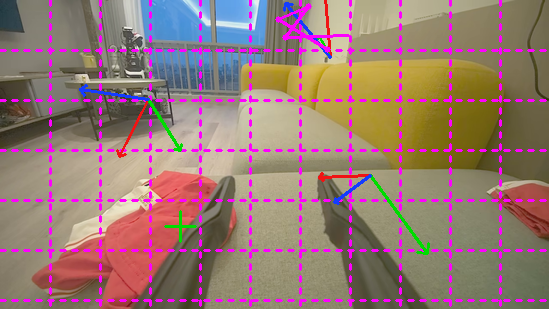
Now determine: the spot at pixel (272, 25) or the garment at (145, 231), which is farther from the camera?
spot at pixel (272, 25)
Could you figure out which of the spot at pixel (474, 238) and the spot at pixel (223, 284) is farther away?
spot at pixel (474, 238)
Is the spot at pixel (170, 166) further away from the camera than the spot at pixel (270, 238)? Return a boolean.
true
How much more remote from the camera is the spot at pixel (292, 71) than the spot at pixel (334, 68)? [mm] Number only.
992
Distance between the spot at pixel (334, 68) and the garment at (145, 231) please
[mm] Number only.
1384
